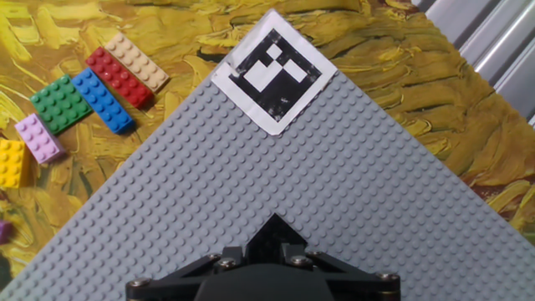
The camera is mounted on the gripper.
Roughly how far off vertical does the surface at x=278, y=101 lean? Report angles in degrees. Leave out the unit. 90
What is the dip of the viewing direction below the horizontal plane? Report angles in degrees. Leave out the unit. 86
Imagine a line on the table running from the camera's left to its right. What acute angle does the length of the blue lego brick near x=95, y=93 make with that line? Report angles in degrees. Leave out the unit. 50
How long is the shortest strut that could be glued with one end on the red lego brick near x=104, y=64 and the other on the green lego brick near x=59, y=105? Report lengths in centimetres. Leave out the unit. 1.7
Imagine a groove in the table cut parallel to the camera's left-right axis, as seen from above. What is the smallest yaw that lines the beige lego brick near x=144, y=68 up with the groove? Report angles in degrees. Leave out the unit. 42
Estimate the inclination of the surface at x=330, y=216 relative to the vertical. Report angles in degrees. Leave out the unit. 89
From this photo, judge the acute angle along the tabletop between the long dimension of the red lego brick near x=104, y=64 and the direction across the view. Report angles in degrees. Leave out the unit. 43
